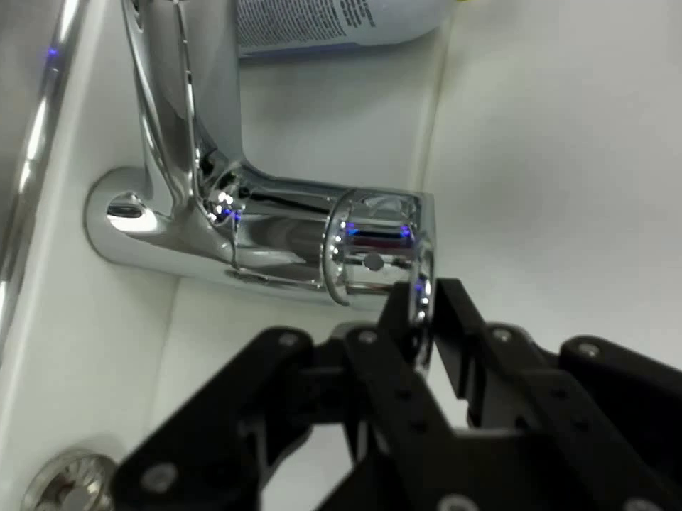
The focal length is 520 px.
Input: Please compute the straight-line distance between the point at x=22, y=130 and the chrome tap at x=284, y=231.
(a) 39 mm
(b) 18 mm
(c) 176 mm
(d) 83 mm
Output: (c) 176 mm
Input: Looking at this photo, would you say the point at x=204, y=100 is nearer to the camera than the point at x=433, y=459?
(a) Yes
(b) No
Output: (b) No
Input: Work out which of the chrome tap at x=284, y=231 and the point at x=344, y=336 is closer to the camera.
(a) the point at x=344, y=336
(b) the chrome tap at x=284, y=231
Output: (a) the point at x=344, y=336
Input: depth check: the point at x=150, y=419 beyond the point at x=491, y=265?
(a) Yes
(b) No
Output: (a) Yes
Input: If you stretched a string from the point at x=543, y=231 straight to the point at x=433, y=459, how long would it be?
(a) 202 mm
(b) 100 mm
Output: (a) 202 mm
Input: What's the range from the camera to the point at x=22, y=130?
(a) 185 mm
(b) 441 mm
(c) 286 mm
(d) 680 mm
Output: (c) 286 mm
